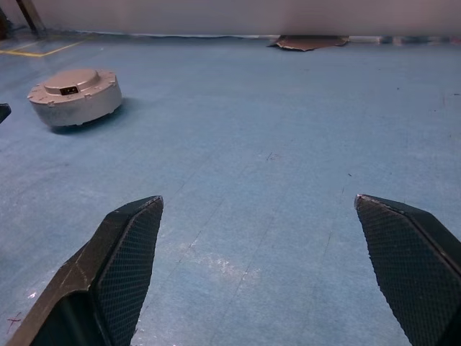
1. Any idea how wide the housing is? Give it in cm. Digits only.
9.8
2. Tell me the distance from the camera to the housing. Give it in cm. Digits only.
31.9
